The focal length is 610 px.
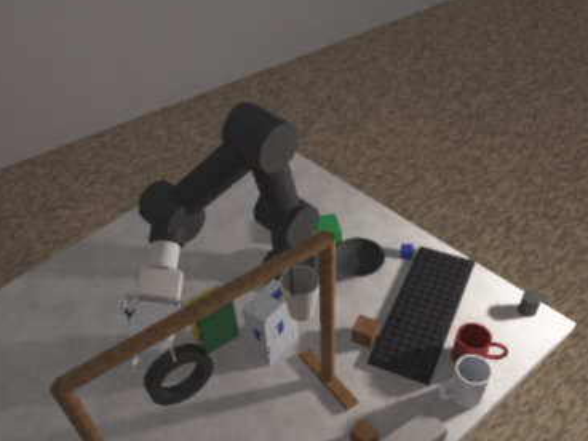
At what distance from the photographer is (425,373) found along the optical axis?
123.2 centimetres

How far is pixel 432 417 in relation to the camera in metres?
1.127

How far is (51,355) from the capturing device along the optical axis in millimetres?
1317

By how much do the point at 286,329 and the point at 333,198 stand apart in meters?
0.491

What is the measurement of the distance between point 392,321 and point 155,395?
1.941 ft

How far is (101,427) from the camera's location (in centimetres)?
118.4

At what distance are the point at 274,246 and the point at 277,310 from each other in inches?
8.67

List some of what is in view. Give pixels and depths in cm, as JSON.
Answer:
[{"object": "cube", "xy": [363, 435], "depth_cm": 111.6}]

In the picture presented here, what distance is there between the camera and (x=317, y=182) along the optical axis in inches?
66.83

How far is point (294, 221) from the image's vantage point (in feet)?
4.185

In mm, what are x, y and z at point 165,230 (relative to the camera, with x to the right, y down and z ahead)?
(-258, 20, 1214)

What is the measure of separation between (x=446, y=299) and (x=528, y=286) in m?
1.339

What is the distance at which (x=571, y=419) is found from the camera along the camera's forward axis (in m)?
2.125

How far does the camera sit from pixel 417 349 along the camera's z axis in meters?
1.277

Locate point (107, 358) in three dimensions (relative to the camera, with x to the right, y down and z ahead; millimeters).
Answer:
(-251, 186, 796)
